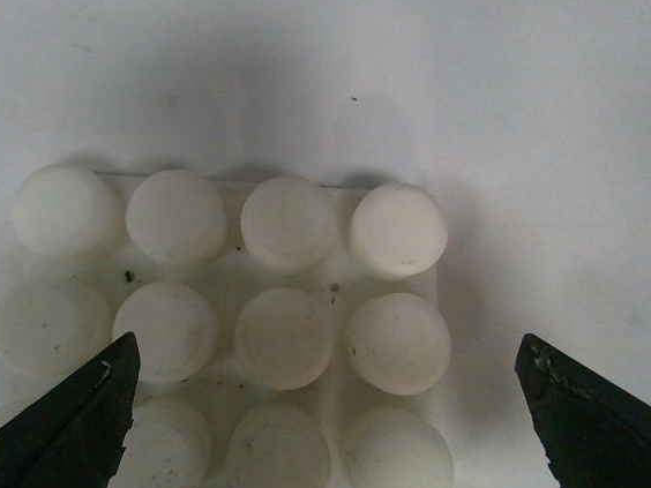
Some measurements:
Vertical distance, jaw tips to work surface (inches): 1.8
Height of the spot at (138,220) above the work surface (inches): 0.9
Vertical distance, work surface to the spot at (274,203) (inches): 1.0
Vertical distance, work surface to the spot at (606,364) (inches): 0.0
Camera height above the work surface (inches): 5.8
